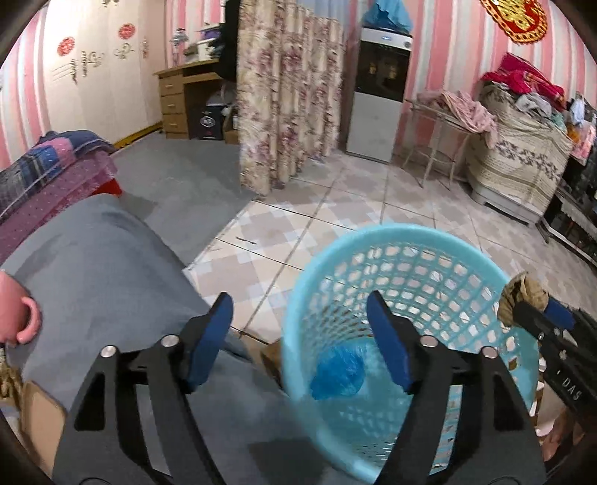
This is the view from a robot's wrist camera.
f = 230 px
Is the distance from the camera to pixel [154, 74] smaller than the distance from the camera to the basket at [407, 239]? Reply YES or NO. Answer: NO
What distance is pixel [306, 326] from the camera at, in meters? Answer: 0.157
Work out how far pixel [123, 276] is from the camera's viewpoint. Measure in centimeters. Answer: 16.5
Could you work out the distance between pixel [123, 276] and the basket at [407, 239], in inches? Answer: 11.4
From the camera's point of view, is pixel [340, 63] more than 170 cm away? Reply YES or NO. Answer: NO
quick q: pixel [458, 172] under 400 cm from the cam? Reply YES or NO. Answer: YES
